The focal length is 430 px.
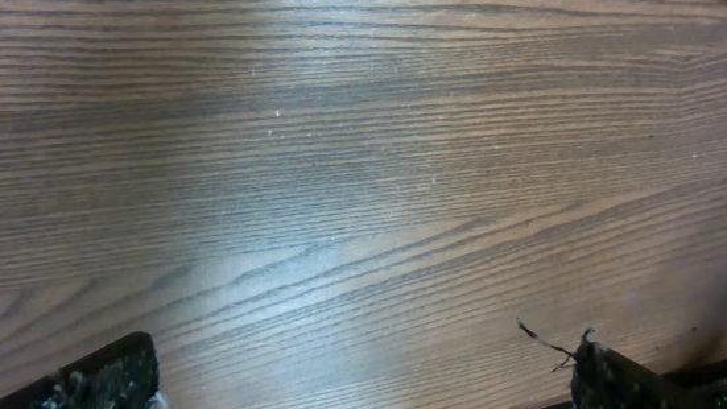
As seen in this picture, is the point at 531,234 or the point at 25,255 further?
the point at 531,234

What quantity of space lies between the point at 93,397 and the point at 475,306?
0.874ft

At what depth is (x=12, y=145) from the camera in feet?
0.646

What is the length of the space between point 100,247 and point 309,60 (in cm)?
14.6

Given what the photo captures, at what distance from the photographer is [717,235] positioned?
334mm

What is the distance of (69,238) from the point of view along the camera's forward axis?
0.220 metres

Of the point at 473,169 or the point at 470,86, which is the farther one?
the point at 473,169

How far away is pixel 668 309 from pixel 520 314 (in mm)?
149

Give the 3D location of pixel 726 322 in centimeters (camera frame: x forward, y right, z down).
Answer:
(38.7, 33.7, 11.0)

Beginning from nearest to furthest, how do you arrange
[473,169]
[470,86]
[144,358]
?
1. [144,358]
2. [470,86]
3. [473,169]

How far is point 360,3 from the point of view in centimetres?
20.4

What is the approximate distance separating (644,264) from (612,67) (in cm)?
16.7

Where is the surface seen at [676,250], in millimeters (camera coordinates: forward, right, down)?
(330, 246, 36)

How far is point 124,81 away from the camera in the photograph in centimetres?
19.6

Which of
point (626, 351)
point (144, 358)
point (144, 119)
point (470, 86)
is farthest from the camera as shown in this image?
point (626, 351)

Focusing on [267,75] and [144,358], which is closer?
[144,358]

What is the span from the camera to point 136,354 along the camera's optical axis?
3.45 inches

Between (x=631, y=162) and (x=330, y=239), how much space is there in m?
0.207

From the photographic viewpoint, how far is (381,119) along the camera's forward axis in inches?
9.10

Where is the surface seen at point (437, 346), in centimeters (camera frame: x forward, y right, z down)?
(31.3, 5.4, 10.4)

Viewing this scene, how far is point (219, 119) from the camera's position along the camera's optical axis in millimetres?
212

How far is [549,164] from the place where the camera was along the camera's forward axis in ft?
0.879

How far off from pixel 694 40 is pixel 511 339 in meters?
0.234
